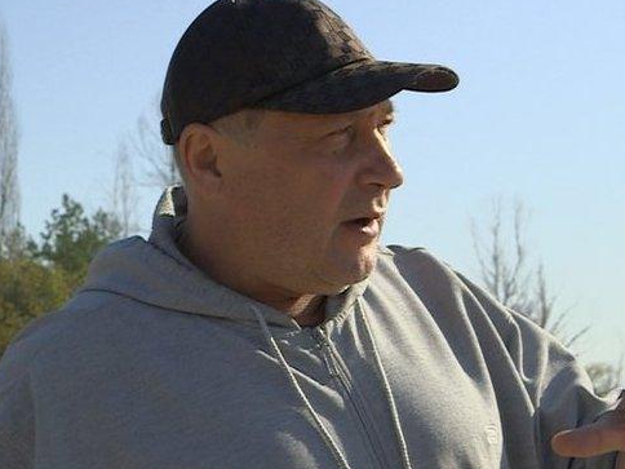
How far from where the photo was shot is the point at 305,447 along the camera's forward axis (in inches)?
116

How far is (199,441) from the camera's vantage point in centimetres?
294

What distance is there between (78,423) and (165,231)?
0.55 metres

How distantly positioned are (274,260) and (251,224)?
3.6 inches

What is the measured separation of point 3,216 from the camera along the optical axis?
28.8m

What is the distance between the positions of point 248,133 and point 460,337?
25.1 inches

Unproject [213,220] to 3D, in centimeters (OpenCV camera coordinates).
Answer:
(-21, -3, 326)

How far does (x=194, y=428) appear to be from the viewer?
2955 mm

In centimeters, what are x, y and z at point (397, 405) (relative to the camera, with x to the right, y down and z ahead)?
(17, 34, 309)

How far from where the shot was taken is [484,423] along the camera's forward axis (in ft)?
10.5

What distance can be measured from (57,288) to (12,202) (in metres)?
13.6

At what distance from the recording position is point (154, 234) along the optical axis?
131 inches

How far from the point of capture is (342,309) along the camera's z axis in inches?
126

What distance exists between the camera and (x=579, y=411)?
11.0 ft

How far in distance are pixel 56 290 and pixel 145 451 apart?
13043 mm

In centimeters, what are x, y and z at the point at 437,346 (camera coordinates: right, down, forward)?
(26, 24, 330)

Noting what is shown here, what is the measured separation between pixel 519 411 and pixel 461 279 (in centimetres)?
35

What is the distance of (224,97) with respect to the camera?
127 inches
